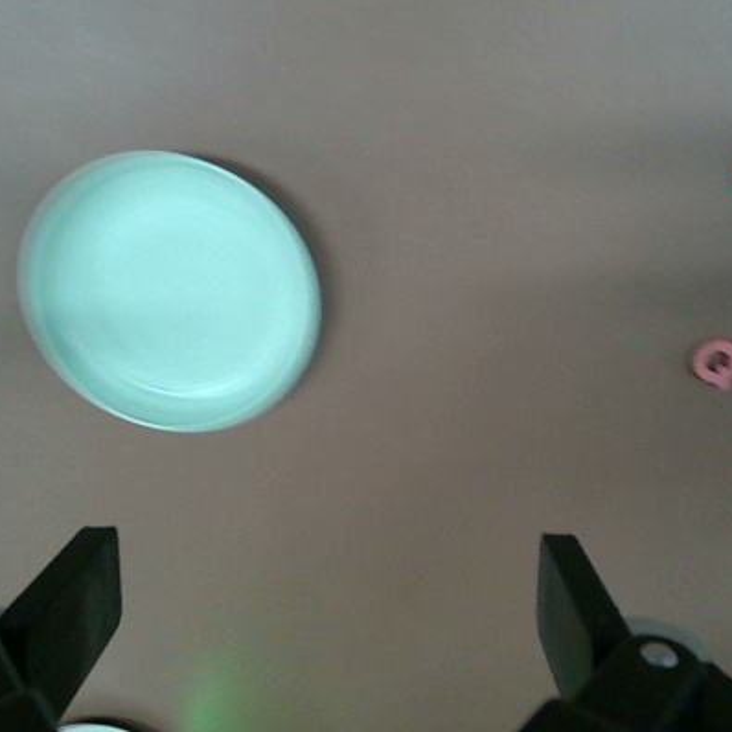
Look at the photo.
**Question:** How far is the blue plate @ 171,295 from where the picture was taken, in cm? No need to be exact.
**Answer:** 51 cm

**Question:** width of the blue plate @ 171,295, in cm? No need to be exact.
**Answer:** 21 cm

